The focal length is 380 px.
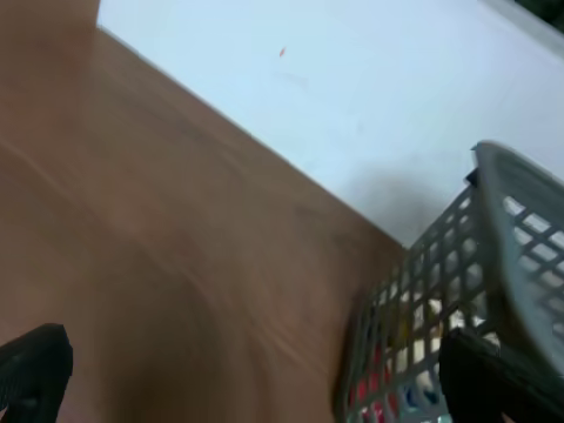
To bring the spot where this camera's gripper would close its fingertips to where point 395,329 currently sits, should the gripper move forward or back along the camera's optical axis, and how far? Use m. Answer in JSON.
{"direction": "forward", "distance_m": 0.285}

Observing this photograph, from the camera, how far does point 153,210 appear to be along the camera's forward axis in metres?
0.492

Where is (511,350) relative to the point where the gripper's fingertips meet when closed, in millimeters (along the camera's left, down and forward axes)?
(-140, 47, 134)

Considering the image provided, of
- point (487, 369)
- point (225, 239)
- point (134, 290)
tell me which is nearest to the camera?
point (487, 369)

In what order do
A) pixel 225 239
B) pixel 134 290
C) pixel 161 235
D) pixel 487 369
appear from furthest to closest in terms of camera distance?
pixel 225 239
pixel 161 235
pixel 134 290
pixel 487 369

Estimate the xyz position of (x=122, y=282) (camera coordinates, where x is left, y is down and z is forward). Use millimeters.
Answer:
(176, 78, 409)

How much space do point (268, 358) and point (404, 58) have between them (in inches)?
18.00

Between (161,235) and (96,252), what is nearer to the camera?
(96,252)

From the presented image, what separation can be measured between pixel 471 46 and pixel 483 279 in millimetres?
384

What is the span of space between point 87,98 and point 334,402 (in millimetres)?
552

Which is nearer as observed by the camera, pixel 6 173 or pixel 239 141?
pixel 6 173

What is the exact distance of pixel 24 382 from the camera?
7.6 cm

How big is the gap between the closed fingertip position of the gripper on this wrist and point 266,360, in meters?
0.367

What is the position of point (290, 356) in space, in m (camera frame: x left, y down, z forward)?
(-0.010, 0.172, 0.453)

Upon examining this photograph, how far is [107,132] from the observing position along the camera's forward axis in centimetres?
54.3

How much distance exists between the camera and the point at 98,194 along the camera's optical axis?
0.466 meters

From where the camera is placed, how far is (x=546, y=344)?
0.212 m

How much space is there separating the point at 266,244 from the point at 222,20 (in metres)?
0.384

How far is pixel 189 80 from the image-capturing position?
2.329ft

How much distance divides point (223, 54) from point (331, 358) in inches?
20.45

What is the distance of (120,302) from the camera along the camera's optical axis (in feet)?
1.288

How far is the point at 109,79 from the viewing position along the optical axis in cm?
62.5

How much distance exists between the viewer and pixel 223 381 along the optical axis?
15.53 inches

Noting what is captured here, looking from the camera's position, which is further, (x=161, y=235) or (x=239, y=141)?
(x=239, y=141)

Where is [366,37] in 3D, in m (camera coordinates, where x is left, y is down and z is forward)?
(-0.123, -0.257, 0.571)

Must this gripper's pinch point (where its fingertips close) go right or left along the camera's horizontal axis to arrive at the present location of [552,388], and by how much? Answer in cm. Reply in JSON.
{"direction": "right", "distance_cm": 5.2}

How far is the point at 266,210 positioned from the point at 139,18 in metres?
0.434
